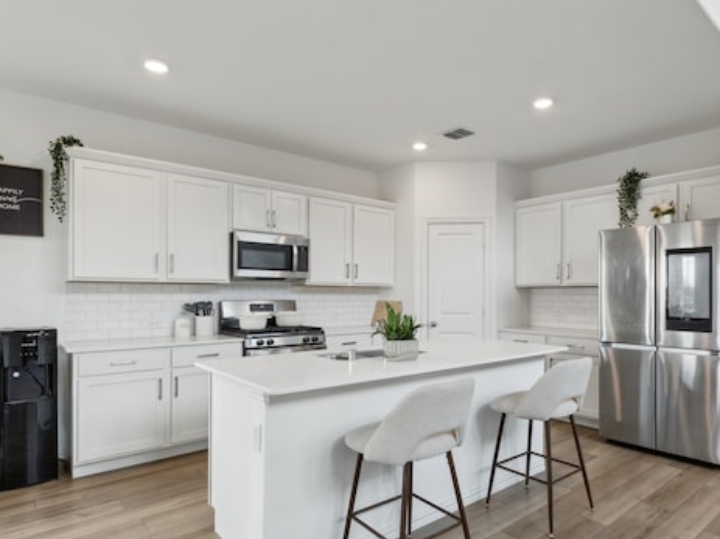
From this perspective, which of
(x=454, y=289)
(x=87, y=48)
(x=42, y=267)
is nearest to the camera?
(x=87, y=48)

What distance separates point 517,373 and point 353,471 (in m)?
1.34

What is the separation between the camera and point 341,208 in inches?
202

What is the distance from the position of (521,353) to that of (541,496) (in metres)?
0.90

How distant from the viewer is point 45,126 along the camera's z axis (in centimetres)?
395

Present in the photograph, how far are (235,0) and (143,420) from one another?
2.83 metres

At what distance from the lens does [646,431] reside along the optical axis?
3.55 metres

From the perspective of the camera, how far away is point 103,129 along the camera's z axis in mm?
4164

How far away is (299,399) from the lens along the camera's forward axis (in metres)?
2.13

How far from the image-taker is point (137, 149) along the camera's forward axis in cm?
430

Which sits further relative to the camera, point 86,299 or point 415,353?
point 86,299

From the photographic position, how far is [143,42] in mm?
3006

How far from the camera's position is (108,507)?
117 inches

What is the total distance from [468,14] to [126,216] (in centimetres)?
289

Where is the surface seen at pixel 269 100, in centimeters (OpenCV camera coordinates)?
(-66, -126, 380)

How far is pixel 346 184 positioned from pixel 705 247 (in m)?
3.60

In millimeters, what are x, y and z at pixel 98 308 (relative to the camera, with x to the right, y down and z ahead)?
(-2050, 318, 4090)

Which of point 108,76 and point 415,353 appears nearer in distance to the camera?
point 415,353

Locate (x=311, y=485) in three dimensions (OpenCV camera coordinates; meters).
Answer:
(-0.21, 0.97, 2.17)

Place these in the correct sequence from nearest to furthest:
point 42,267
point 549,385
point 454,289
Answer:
point 549,385 < point 42,267 < point 454,289

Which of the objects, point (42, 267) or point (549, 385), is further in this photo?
point (42, 267)

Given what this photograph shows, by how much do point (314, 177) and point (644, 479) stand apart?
13.5 feet

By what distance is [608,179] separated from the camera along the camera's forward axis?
482cm
